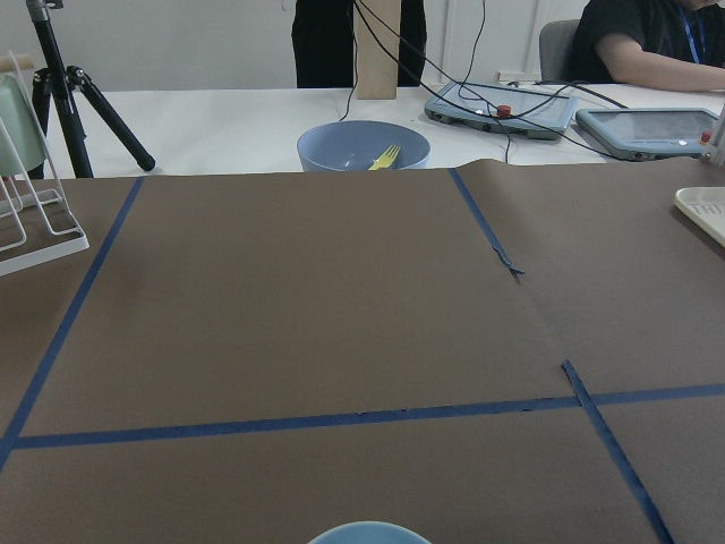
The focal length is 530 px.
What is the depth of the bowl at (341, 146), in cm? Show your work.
Actual size ≈ 19.6 cm
Opposite edges: (297, 145), (429, 145)
Apparent size = 429 − 297 = 132 px
Depth = focal length × actual size / apparent size = 530 × 19.6 / 132 = 78.7 cm
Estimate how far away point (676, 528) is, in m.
0.311
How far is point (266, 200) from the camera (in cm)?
61.8
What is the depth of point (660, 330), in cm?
45.2
